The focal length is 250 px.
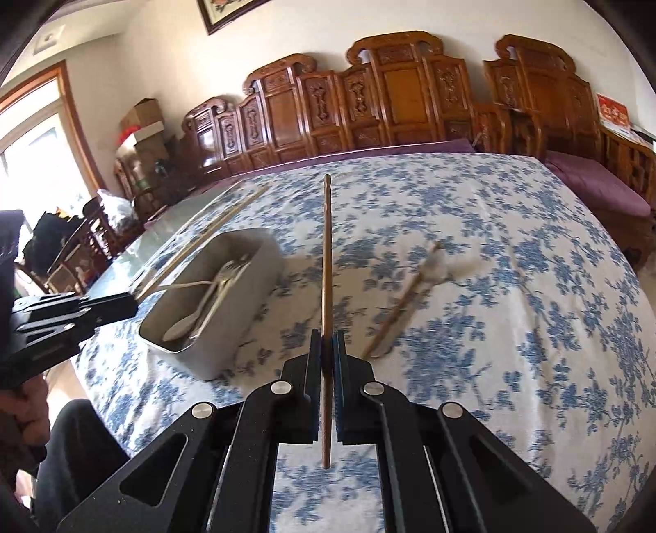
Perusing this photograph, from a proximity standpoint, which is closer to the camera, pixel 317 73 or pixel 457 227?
pixel 457 227

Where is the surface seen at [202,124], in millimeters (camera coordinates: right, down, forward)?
(-939, -1159, 1492)

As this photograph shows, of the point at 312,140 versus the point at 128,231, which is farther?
the point at 128,231

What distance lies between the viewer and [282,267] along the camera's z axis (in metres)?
0.34

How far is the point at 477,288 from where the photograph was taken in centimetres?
23.0

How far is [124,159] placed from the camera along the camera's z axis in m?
1.41

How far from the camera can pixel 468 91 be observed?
840 mm

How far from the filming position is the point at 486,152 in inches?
30.47

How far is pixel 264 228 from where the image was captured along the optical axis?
337 millimetres

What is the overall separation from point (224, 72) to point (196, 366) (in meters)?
1.90

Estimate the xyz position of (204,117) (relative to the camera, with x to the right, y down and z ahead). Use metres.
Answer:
(-0.916, -1.195, 1.456)

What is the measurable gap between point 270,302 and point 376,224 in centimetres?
19.3

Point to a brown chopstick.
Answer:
(326, 263)

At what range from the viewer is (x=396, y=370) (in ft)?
0.63

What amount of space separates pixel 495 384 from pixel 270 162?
1625mm

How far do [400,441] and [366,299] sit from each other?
0.690 ft

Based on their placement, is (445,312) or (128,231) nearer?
(445,312)

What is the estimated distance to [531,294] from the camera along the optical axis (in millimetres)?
199
